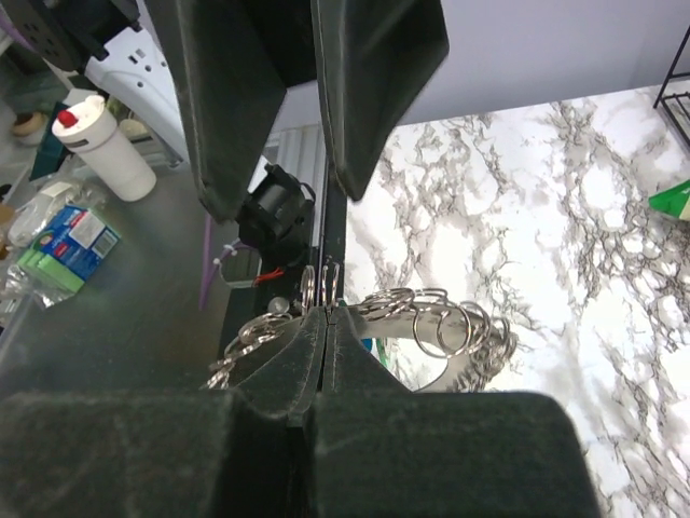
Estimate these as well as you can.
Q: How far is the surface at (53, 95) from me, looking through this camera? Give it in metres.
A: The distance between the lens and the surface at (53, 95) is 2.394 metres.
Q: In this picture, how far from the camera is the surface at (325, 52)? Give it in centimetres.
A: Looking through the camera, the surface at (325, 52) is about 10.5 centimetres away.
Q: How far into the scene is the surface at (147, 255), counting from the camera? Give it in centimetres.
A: Seen from the camera, the surface at (147, 255) lies at a depth of 67.9 centimetres.
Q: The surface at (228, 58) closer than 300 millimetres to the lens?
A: Yes.
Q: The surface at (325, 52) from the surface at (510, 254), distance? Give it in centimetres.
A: distance from the surface at (325, 52) to the surface at (510, 254) is roughly 48.4 centimetres
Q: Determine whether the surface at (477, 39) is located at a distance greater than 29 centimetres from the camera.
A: Yes.
